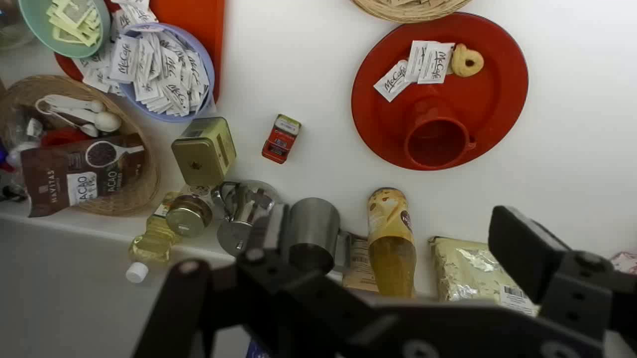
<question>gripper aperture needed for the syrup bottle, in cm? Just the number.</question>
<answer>7.5</answer>
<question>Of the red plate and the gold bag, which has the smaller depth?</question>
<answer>red plate</answer>
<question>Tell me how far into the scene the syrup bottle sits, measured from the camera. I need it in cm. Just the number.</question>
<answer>56.8</answer>
